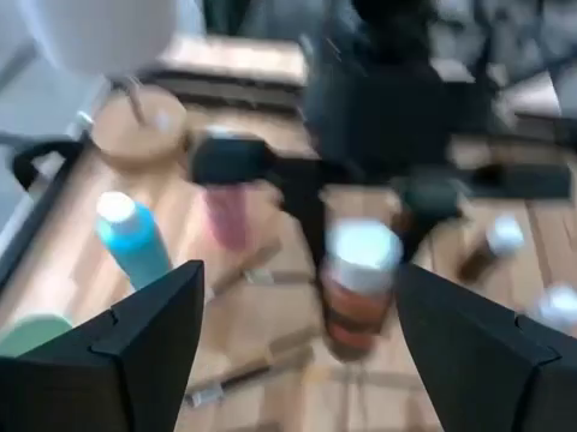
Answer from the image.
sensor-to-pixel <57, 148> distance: 0.530 m
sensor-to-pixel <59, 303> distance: 0.436 m
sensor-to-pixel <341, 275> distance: 0.175 m
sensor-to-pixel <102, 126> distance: 0.549 m
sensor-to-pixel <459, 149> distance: 0.603 m
